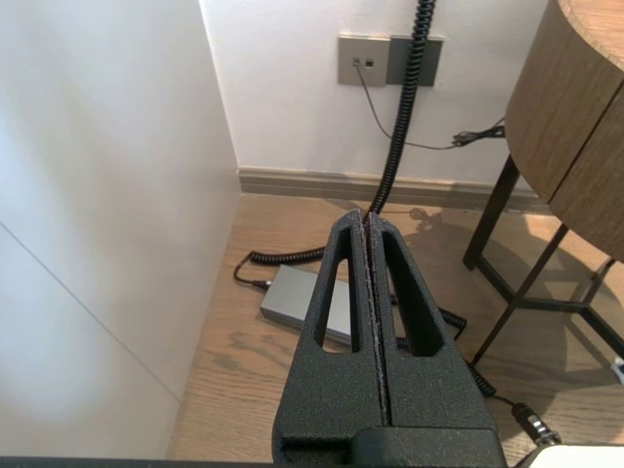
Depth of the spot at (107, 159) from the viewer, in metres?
I'd estimate 0.473 m.
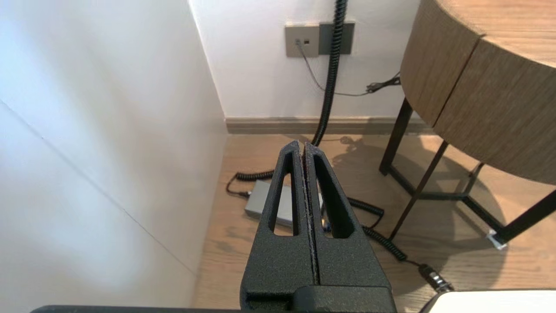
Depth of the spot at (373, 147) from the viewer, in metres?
I'd estimate 0.928 m.
